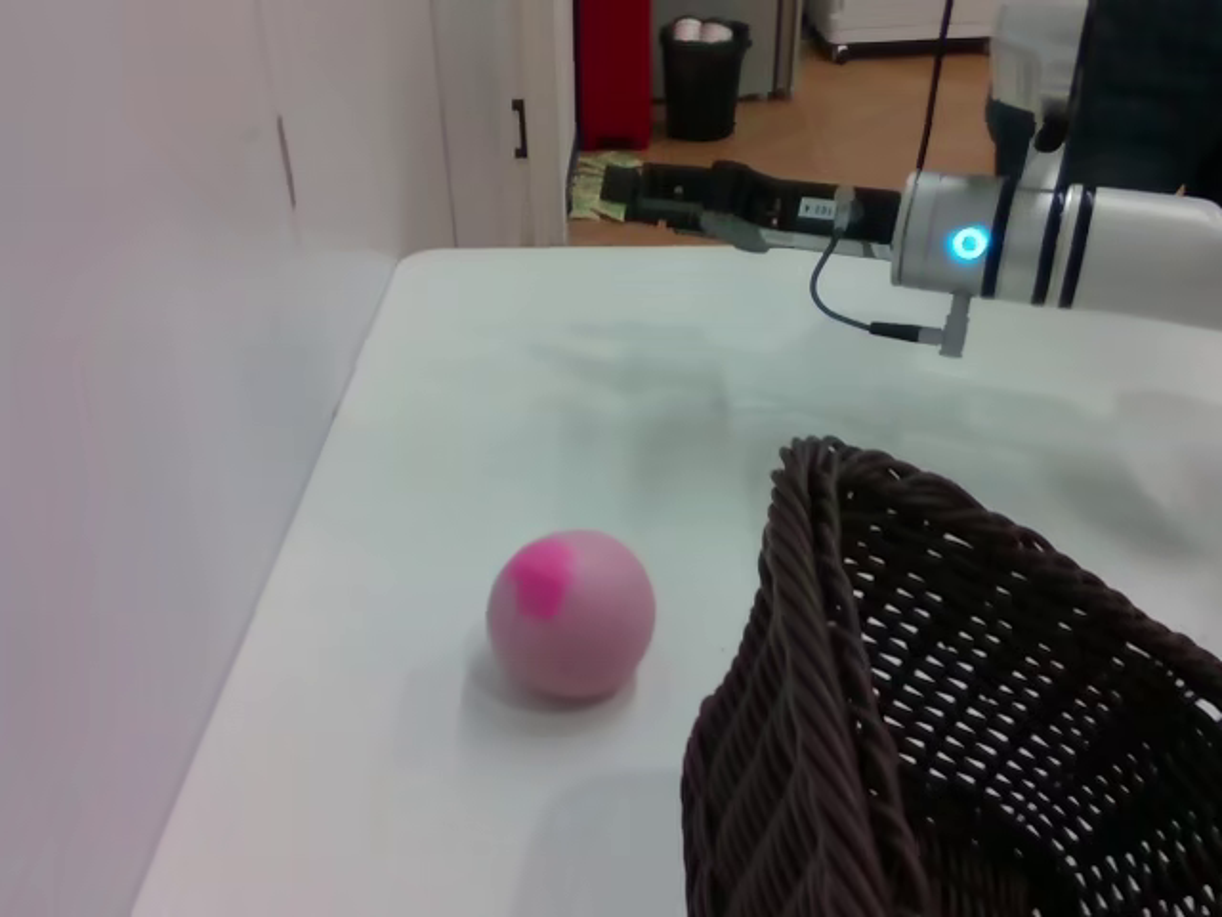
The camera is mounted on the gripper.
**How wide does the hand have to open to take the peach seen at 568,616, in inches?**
2.5 inches

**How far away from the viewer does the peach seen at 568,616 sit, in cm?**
41.5 centimeters

